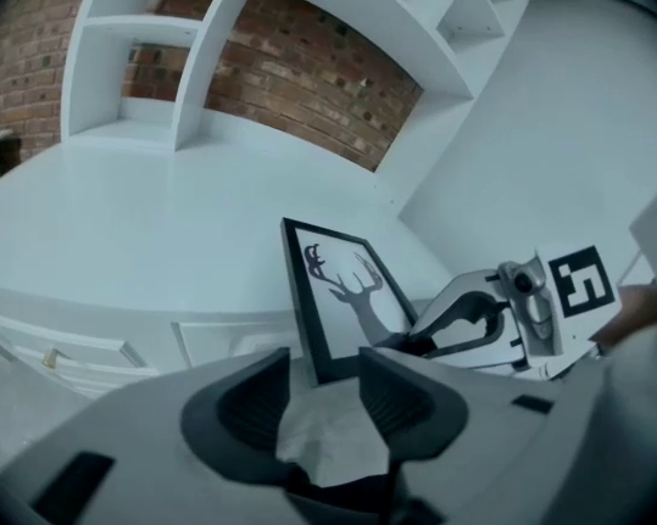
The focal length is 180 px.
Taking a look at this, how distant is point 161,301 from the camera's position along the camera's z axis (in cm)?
10.8

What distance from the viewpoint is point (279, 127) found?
1.867ft

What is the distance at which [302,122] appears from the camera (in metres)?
0.584

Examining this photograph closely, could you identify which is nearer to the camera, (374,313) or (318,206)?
(374,313)

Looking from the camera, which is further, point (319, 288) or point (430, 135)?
point (430, 135)

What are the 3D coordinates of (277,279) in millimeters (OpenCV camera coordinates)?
(-52, 17, 182)

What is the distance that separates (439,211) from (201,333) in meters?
0.940

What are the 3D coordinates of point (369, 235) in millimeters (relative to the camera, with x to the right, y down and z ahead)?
(90, -58, 391)

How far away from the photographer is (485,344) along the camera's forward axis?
0.416 feet

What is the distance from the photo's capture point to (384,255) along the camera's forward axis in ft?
1.163

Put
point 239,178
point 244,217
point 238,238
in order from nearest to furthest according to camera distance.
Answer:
1. point 238,238
2. point 244,217
3. point 239,178

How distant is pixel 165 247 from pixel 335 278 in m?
0.170

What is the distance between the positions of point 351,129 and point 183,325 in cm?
84.3

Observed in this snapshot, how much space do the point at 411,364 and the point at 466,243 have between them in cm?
82.9

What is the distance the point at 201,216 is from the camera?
192mm

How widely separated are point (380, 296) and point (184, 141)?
529 mm

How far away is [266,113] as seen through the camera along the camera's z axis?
1.700 ft

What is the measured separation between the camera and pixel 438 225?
2.533 ft

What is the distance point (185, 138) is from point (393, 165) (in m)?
0.720

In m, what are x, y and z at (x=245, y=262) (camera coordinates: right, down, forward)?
(-0.084, 0.000, 0.178)

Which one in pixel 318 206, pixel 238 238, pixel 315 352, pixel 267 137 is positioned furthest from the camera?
pixel 267 137

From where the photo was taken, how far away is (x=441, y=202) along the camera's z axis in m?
0.755

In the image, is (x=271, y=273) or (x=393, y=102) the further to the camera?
(x=393, y=102)
